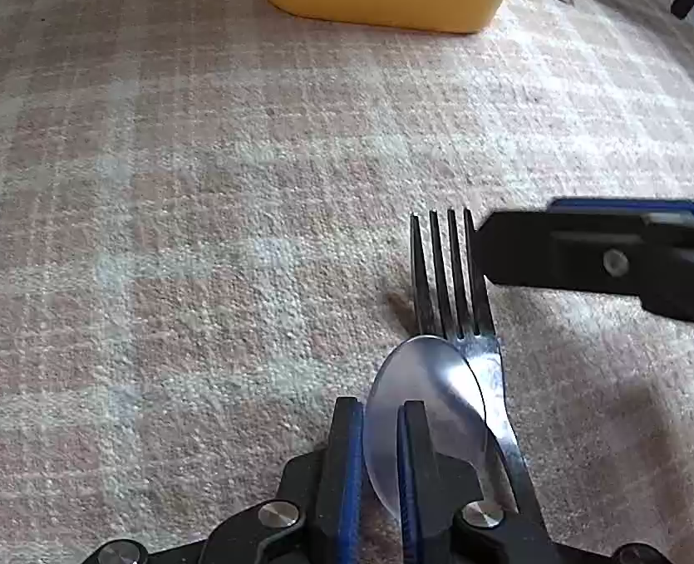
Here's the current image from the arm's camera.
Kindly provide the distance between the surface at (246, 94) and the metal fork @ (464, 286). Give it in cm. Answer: 10.6 cm.
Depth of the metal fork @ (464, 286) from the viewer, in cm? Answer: 15.3 cm.
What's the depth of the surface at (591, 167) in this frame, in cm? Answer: 20.0 cm.
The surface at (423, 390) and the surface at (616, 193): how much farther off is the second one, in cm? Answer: 5.7 cm.
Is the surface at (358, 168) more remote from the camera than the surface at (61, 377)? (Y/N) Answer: Y.
